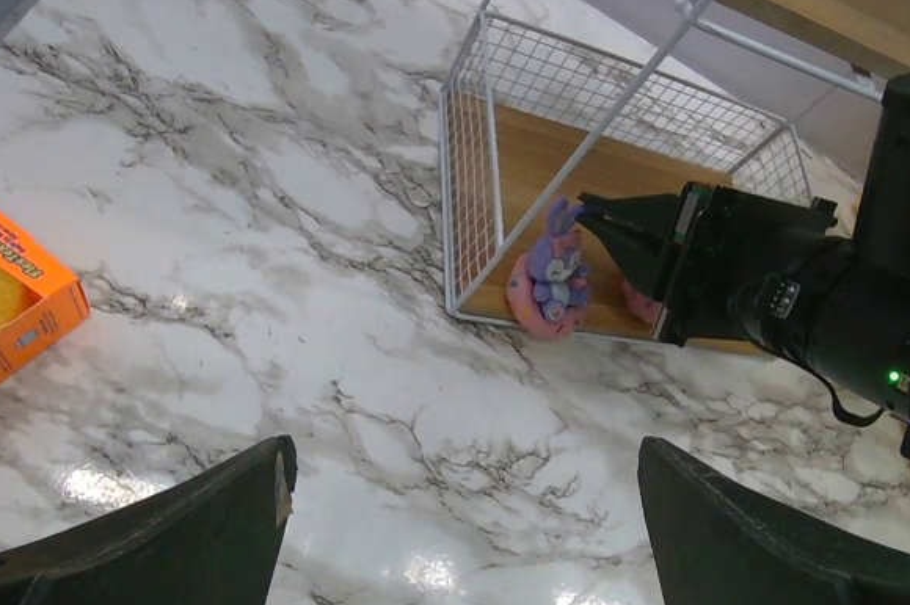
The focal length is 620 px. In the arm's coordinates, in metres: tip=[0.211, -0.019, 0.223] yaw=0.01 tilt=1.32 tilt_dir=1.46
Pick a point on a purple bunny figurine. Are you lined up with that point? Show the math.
Purple bunny figurine: at (557, 271)
Where the gripper would land if lowered vertically: (313, 560)
Gap right in the picture ~ 0.122 m
Gap up in the picture ~ 0.176 m
Picture right, in the arm's axes = (cos(yaw), sin(yaw)) = (cos(0.01), sin(0.01)) = (1.000, 0.010)
Picture up, in the arm's axes = (-sin(yaw), cos(yaw)) = (-0.010, 1.000)
Move = gap right * picture right + gap up * picture up = 0.122 * (1.000, 0.010) + 0.176 * (-0.010, 1.000) = (0.120, 0.177) m
Target = tip + move = (0.211, -0.019) + (0.120, 0.177) = (0.331, 0.158) m
Distance to move = sqrt(0.120**2 + 0.177**2) = 0.214 m
Lined up (within 0.02 m)? 0.214 >= 0.02, so no
